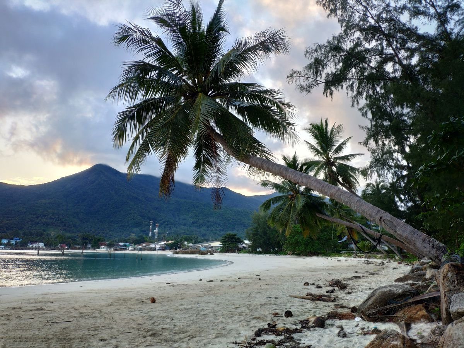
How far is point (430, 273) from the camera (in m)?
6.75
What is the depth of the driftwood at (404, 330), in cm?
350.6
